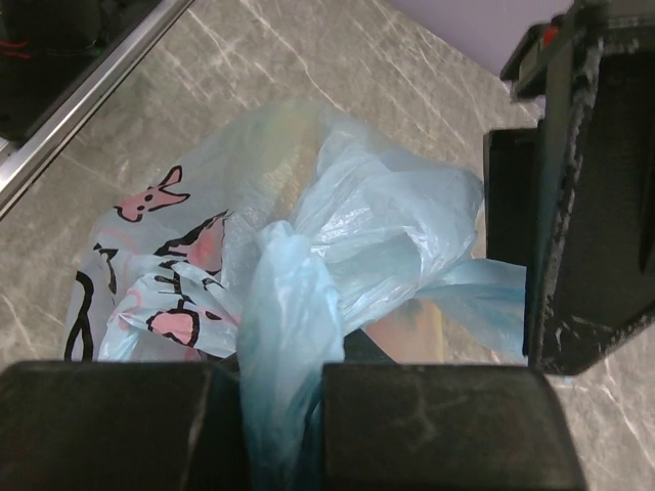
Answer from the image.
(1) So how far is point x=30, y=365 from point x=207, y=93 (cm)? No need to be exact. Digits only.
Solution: 36
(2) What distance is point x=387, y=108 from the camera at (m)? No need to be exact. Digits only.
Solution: 0.43
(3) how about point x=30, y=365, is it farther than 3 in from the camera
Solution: no
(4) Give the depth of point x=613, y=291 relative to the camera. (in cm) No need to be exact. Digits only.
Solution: 10
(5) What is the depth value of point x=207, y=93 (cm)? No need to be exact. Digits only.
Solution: 36
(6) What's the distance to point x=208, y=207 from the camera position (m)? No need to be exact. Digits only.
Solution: 0.22
